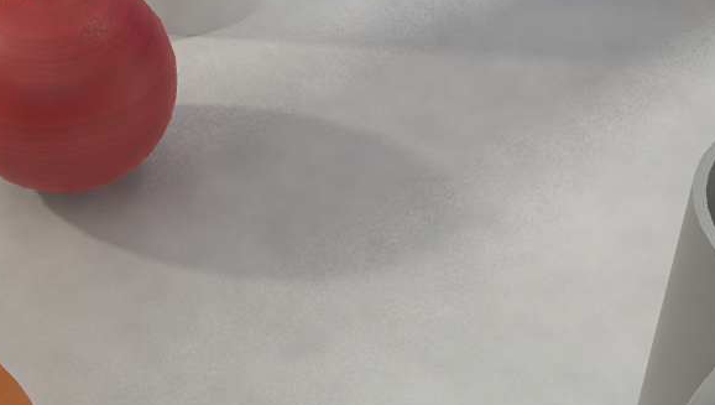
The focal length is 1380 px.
| lens-to-surface at <184, 65> distance | 0.524m |
| lens-to-surface at <711, 4> distance | 0.557m |
| lens-to-surface at <586, 89> distance | 0.516m |
| lens-to-surface at <643, 385> distance | 0.363m |
